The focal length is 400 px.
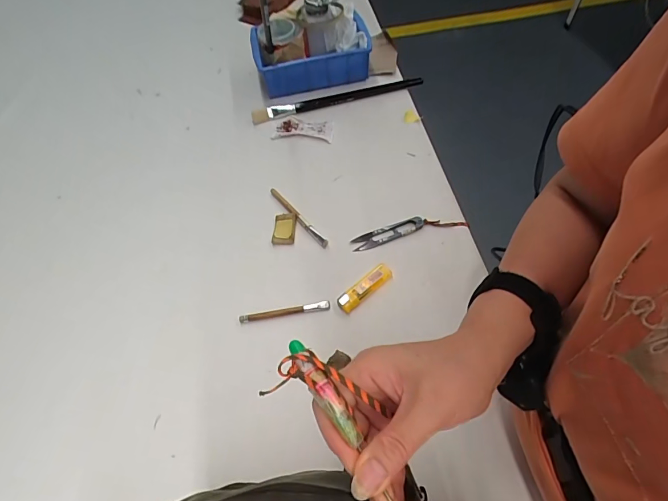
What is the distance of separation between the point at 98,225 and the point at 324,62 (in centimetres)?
43.9

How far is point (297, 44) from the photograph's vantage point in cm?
67.4

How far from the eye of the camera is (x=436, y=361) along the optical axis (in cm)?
23.7

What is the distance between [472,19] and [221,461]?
231.0 centimetres

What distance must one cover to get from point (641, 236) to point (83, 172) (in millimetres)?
750

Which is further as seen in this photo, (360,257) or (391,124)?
(391,124)

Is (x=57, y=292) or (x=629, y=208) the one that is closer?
(x=629, y=208)

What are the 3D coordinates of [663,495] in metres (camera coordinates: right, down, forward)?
(0.172, 0.128, 0.201)

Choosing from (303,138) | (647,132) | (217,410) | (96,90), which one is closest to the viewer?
(647,132)

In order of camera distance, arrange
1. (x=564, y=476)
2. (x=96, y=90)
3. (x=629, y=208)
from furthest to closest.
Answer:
(x=96, y=90) → (x=564, y=476) → (x=629, y=208)

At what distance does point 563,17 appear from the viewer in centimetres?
203.4

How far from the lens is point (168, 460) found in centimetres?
42.5

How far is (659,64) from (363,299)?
356 millimetres

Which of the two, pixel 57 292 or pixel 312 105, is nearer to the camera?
pixel 57 292

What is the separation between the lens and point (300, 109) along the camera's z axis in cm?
67.9

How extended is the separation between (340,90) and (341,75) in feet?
0.092

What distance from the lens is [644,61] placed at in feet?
0.824

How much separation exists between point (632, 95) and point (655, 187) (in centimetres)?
10.1

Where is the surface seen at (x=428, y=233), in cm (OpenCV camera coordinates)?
(12.9, -2.3, 54.1)

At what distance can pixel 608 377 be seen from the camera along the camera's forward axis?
22.4cm

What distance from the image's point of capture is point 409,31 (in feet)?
6.684

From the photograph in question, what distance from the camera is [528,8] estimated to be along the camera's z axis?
1827 millimetres

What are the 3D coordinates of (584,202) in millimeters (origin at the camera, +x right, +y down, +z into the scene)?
(210, -40, 323)
